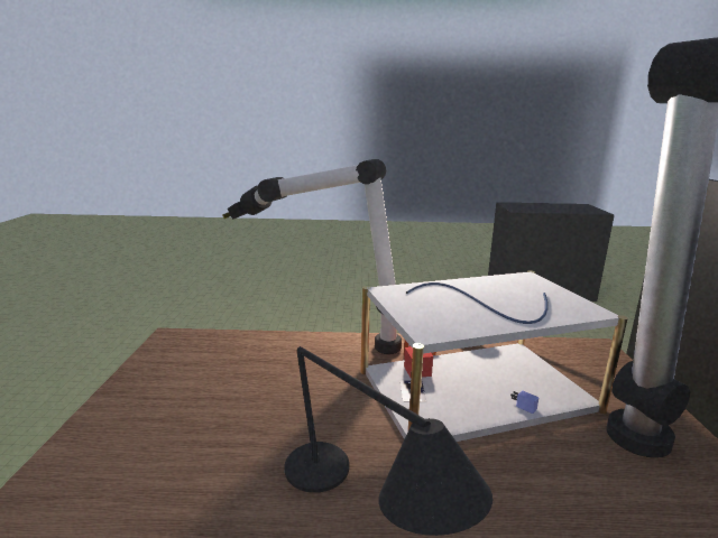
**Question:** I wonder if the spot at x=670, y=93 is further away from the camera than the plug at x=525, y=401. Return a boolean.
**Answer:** false

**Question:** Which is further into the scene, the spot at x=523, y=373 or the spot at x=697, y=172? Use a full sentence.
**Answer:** Measured from the camera, the farther of the spot at x=523, y=373 and the spot at x=697, y=172 is the spot at x=523, y=373.

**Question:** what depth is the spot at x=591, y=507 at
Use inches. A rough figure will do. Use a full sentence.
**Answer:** From the lens, the spot at x=591, y=507 is about 31 in away.

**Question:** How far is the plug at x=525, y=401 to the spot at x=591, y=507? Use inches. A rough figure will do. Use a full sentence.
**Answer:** The straight-line distance between the plug at x=525, y=401 and the spot at x=591, y=507 is 10 in.

